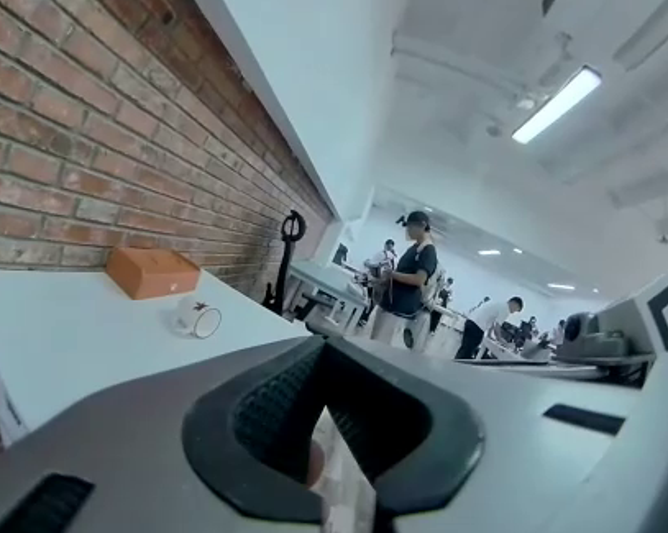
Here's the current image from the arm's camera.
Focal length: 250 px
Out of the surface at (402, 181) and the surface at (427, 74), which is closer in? The surface at (427, 74)
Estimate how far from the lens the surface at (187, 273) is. About 0.68 metres
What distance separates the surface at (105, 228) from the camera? About 0.47 metres
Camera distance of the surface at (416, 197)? About 3.29 metres
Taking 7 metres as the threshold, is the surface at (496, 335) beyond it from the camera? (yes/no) No
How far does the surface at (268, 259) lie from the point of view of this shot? About 1.73 metres
